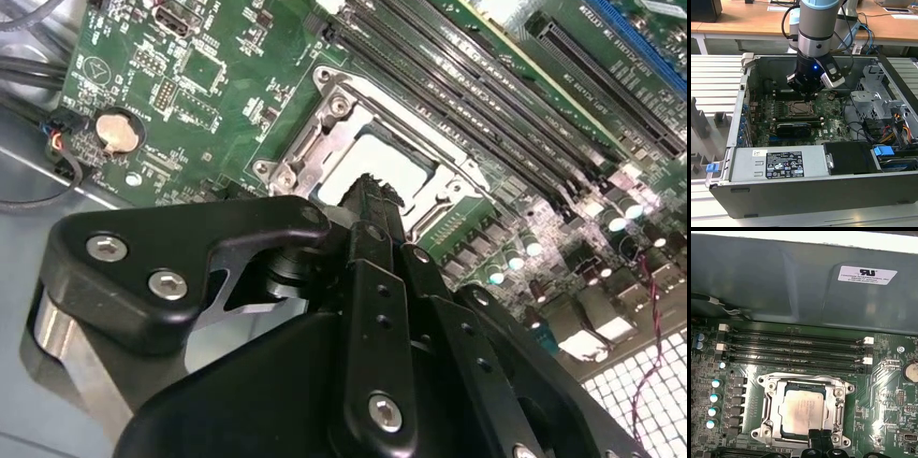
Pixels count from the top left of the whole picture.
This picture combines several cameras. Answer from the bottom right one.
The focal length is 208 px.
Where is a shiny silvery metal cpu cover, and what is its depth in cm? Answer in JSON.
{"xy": [768, 411], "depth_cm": 21.1}
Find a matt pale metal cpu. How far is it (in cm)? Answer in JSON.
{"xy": [804, 407], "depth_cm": 20.9}
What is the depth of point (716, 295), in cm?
17.6
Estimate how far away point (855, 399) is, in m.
0.218
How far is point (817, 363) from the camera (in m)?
0.220
